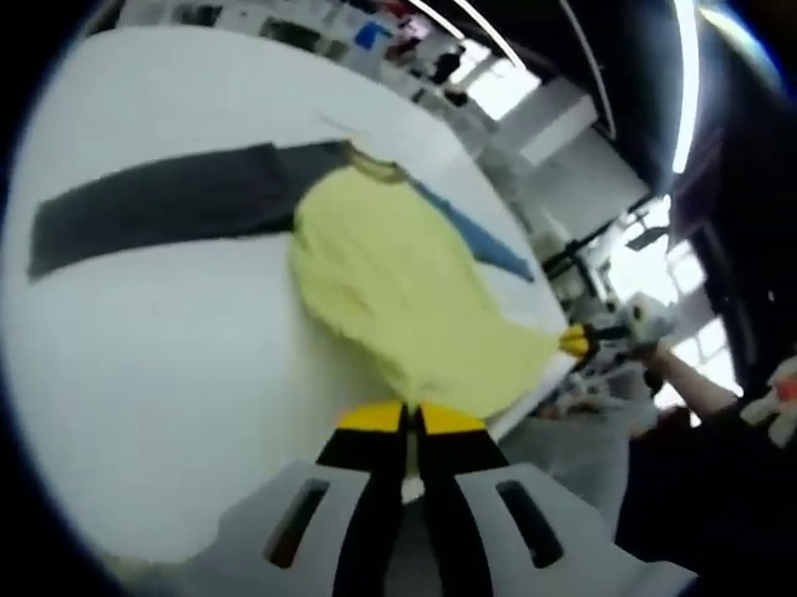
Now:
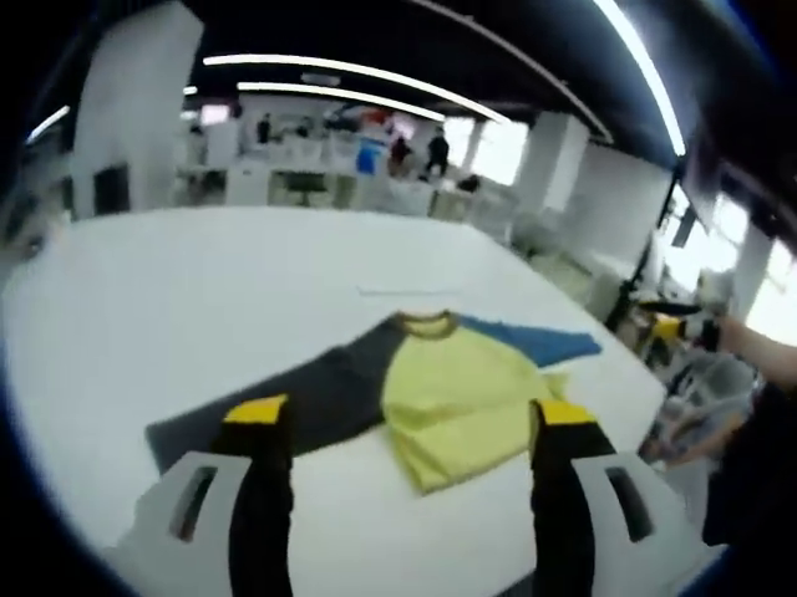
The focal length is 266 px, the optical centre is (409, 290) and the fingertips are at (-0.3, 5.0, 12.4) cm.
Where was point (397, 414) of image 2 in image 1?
[312, 228]
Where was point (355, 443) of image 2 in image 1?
[251, 243]
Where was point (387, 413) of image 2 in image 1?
[300, 223]
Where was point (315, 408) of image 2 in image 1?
[220, 191]
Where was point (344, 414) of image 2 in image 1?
[250, 208]
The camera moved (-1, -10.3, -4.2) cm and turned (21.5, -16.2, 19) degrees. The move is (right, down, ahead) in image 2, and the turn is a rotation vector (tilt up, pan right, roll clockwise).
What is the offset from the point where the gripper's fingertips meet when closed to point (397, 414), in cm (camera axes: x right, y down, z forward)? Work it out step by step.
Match in image 1: (312, 228)
Lens distortion: too large to triangulate
Estimated depth ≈ 29.9 cm
Right of the camera ≈ -1.4 cm
Down from the camera ≈ 15.2 cm
From the fingertips = (right, down, depth) − fingertips = (-1.4, 15.2, 29.9) − (-0.3, 5.0, 12.4) = (-1.1, 10.2, 17.5) cm
Between the fingers? no
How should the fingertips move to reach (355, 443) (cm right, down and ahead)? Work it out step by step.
Match in image 1: (251, 243)
Lens distortion: too large to triangulate
Estimated depth ≈ 27.3 cm
Right of the camera ≈ -6.4 cm
Down from the camera ≈ 18.2 cm
From the fingertips = (right, down, depth) − fingertips = (-6.4, 18.2, 27.3) − (-0.3, 5.0, 12.4) = (-6.1, 13.2, 14.9) cm
Between the fingers? no
